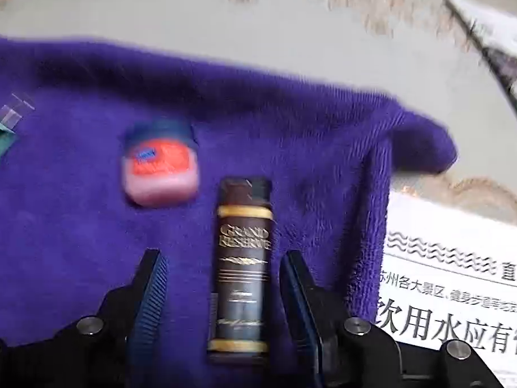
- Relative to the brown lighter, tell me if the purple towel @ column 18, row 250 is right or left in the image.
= left
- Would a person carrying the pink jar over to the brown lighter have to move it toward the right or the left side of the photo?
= right
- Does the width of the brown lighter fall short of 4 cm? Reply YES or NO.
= YES
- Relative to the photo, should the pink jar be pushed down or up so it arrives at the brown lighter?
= down
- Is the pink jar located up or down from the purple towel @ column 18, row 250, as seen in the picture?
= up
